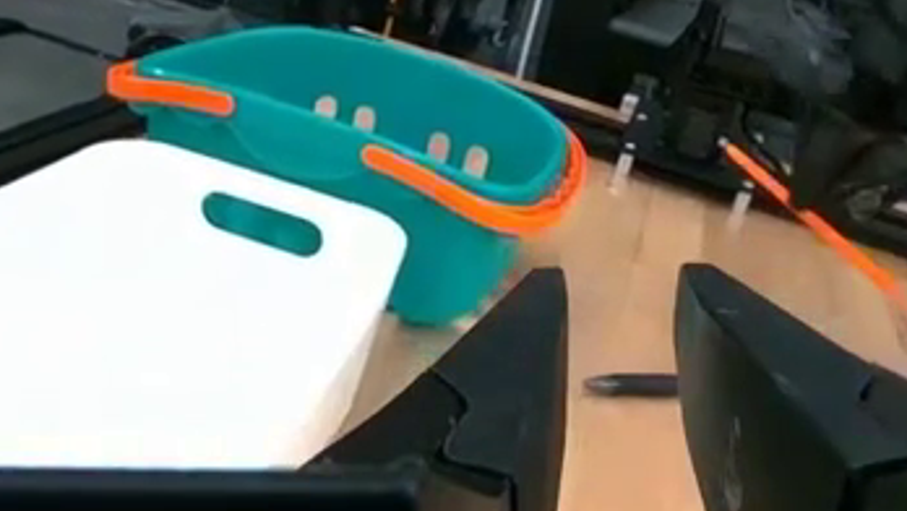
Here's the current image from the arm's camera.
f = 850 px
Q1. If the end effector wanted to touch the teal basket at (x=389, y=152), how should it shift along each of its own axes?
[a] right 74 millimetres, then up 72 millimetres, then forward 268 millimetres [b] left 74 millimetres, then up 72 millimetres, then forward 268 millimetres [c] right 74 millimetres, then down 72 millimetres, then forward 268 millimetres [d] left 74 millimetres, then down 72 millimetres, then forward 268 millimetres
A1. d

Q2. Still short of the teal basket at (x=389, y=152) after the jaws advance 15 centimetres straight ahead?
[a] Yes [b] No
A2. a

